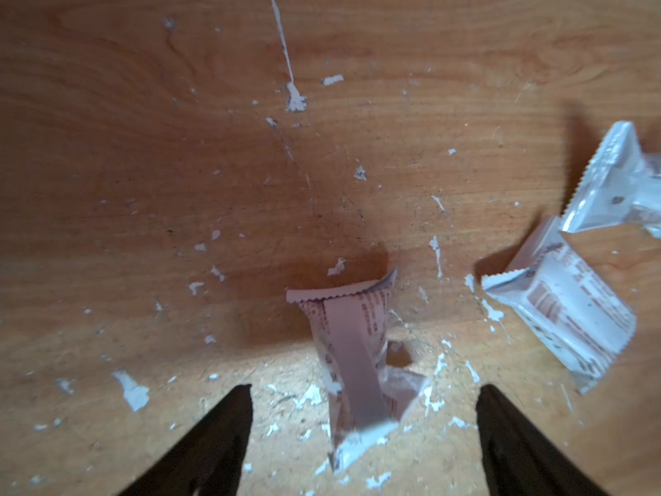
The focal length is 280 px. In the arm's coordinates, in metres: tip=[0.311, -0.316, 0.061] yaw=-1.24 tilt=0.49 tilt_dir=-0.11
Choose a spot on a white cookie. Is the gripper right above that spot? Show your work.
White cookie: pixel (355, 343)
Spot straight below the gripper: (353, 378)
Offset right in the image ~ 0.002 m
Offset up in the image ~ 0.012 m
Image right, in the arm's axes = (cos(yaw), sin(yaw)) = (cos(-1.24), sin(-1.24)) = (0.325, -0.946)
Image up, in the arm's axes = (-sin(yaw), cos(yaw)) = (0.946, 0.325)
Move = offset right * image right + offset up * image up = 0.002 * (0.325, -0.946) + 0.012 * (0.946, 0.325) = (0.012, 0.002) m
New position = tip + move = (0.311, -0.316) + (0.012, 0.002) = (0.323, -0.314) m
Length of the move = sqrt(0.012**2 + 0.002**2) = 0.012 m
Lined up (within 0.02 m)? 0.012 < 0.02, so yes
